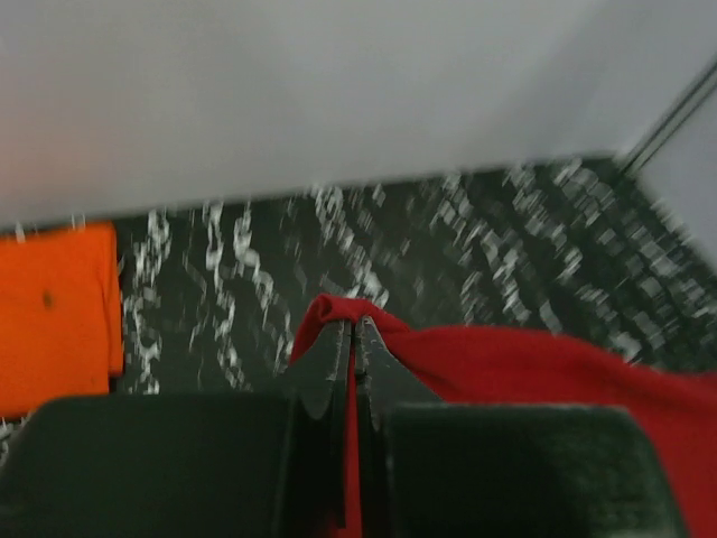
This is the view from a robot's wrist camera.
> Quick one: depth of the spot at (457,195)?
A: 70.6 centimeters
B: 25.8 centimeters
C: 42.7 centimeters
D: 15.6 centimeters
A
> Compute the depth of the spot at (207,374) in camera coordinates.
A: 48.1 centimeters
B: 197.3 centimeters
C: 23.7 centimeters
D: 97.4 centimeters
A
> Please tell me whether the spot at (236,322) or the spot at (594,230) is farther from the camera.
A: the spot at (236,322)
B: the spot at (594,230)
B
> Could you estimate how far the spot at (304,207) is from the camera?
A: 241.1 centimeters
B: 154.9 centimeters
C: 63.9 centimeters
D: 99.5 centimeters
C
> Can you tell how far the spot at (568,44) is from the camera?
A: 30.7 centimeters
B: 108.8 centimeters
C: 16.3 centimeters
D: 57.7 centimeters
D
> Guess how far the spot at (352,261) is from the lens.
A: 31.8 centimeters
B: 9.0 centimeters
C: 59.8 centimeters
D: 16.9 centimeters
C
